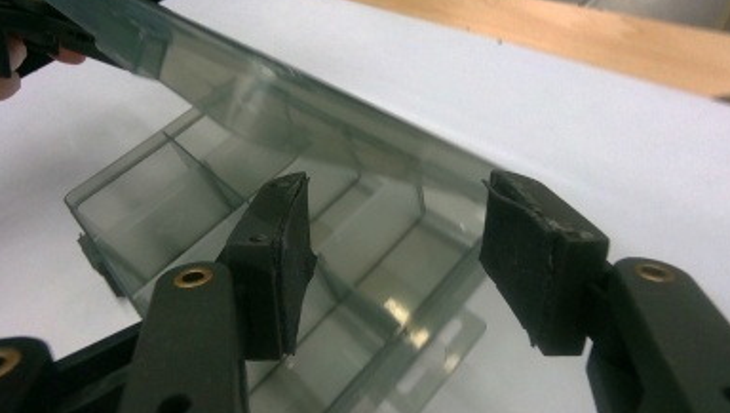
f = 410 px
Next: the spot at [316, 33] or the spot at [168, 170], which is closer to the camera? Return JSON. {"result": "spot at [168, 170]"}
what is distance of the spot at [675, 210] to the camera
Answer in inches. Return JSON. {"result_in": 7.5}
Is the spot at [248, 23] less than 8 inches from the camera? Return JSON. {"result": false}
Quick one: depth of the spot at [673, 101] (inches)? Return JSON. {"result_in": 9.1}
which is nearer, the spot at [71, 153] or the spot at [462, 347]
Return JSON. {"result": "spot at [462, 347]"}
